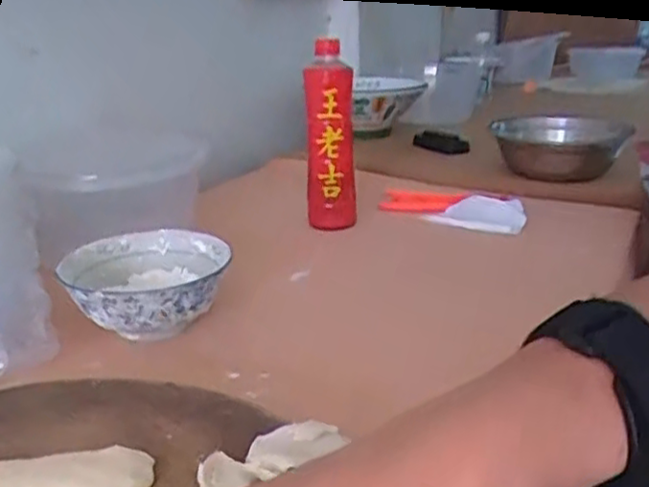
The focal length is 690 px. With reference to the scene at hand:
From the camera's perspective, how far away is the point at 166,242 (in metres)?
0.690

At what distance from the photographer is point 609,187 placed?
96.4 cm

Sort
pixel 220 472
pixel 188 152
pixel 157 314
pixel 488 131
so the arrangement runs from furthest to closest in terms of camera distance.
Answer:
pixel 488 131
pixel 188 152
pixel 157 314
pixel 220 472

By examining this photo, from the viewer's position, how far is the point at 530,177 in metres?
1.005

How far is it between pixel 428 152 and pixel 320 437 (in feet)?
2.705

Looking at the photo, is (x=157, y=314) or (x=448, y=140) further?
(x=448, y=140)

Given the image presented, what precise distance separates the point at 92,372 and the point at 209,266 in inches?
5.78

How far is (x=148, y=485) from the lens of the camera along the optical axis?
0.359 m

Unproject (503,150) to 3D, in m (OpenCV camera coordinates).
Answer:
(0.267, -0.138, 1.027)

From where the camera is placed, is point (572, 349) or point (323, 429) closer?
point (572, 349)

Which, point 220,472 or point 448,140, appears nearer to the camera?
point 220,472

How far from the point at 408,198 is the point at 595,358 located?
730 millimetres

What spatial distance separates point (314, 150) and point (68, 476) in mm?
596

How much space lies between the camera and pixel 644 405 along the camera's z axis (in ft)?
0.691

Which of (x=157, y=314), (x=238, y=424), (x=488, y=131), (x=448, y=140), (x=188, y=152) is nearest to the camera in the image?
(x=238, y=424)

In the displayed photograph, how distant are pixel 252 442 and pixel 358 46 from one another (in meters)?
1.441

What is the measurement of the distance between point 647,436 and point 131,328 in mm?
446

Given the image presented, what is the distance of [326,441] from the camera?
38.4cm

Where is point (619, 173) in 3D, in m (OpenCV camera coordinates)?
(0.413, -0.097, 0.965)

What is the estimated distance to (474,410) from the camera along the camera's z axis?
0.212 m

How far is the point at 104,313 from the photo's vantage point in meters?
0.565

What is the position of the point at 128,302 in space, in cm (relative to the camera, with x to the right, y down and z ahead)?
(-15.7, 4.7, 55.3)

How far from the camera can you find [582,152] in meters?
0.949
